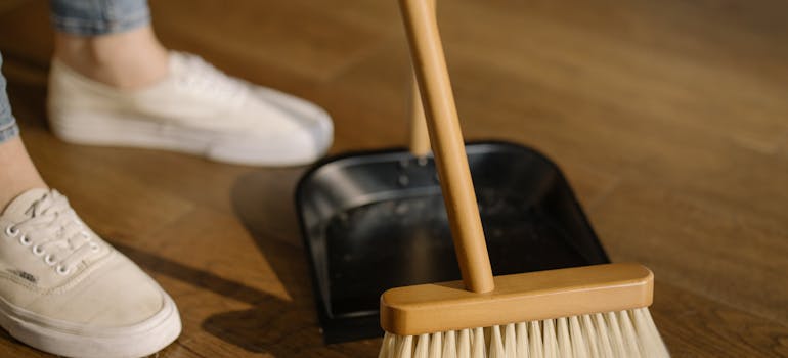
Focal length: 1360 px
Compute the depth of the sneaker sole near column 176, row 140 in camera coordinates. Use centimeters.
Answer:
approx. 133.0 cm
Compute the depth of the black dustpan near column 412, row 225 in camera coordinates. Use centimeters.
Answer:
approx. 124.4 cm
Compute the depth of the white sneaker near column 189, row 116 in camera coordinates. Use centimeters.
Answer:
approx. 131.7 cm
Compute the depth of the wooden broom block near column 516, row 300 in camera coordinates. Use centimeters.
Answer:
approx. 99.6 cm
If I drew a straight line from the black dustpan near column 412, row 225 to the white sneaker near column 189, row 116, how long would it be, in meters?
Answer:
approx. 0.249 m
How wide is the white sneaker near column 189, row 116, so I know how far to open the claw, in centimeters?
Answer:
approx. 9.4 cm
